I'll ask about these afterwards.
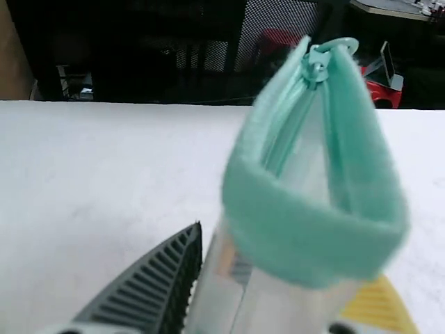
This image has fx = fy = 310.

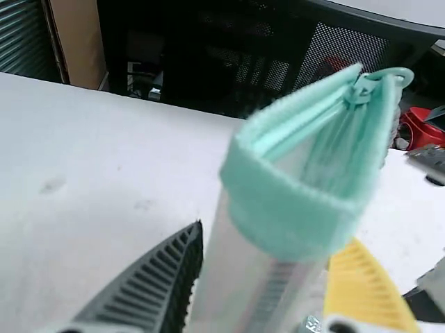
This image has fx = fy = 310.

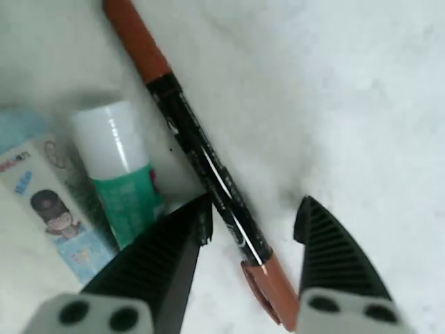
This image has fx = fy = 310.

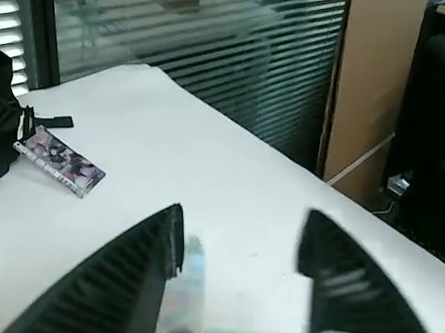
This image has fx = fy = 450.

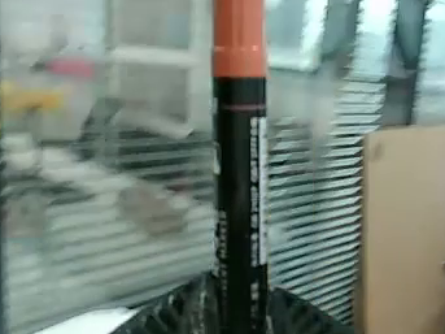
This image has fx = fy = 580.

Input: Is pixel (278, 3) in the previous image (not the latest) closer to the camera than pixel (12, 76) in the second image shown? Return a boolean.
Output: False
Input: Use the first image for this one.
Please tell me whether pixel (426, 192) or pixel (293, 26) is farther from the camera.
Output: Pixel (293, 26).
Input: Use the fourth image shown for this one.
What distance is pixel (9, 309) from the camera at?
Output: 15.5 in.
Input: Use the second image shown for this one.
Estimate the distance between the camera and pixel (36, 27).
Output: 32.0 in.
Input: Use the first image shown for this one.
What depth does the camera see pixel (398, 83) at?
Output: 55.4 in.
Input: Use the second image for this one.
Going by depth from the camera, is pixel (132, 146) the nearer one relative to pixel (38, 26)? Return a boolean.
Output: True
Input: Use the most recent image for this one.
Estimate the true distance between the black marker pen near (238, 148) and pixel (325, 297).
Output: 41.0 in.
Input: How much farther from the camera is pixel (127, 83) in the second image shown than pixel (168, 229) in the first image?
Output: 43.2 in.
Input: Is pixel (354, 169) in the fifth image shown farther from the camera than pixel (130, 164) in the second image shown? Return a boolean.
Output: True
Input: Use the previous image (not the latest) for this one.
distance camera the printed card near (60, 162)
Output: 20.4 in.
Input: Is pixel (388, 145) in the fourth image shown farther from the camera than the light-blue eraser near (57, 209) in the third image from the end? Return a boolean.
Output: True
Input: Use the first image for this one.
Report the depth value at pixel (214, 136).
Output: 16.8 in.
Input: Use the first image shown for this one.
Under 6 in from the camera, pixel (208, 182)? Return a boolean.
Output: False
